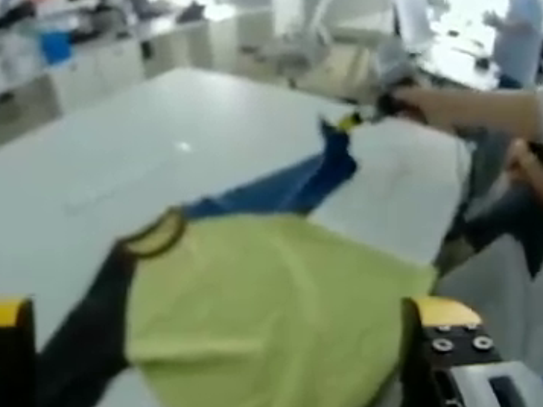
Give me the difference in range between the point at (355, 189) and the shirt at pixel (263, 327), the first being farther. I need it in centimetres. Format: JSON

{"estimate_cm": 21.8}

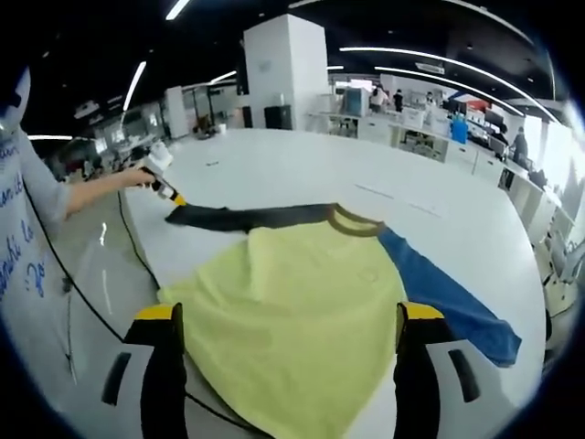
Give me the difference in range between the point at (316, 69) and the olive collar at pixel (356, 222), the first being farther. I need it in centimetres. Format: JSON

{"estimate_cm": 206.5}

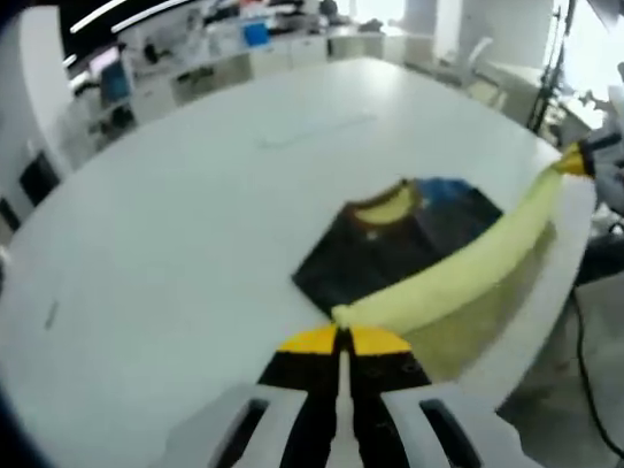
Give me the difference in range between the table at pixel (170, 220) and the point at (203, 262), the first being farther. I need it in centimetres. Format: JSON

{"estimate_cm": 6.0}

